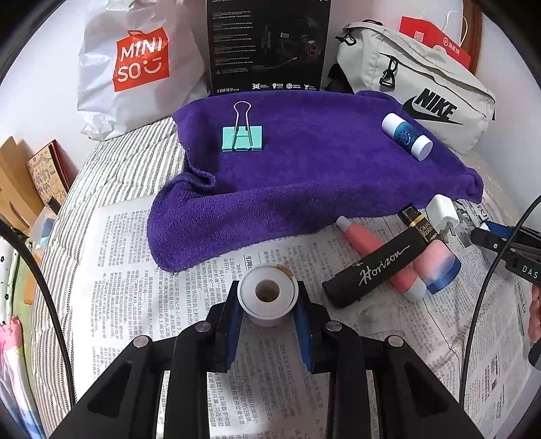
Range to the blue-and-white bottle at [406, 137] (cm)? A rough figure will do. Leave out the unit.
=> 21
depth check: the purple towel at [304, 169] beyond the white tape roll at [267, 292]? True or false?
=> True
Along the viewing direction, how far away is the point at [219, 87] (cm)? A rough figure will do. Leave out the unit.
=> 30
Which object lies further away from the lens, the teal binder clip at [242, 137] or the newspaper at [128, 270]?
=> teal binder clip
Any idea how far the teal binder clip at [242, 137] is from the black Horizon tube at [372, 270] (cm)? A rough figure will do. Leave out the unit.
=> 17
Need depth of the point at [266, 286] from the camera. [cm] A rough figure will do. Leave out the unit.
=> 10
